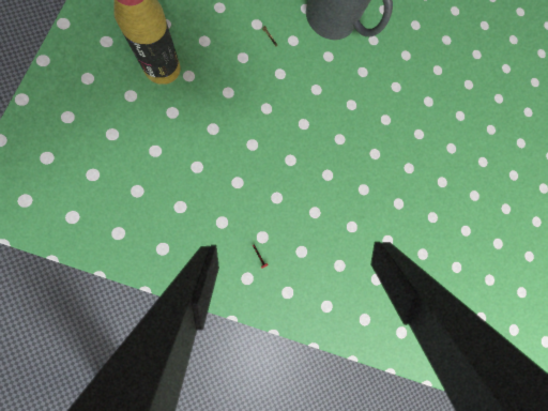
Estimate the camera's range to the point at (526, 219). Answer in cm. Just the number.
41.5
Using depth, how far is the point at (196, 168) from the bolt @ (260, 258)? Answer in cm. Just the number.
14.0
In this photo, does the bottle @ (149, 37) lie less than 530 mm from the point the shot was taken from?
yep
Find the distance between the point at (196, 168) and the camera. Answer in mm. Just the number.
352
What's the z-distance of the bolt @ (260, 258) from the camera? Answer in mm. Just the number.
345
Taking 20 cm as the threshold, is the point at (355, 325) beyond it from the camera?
yep
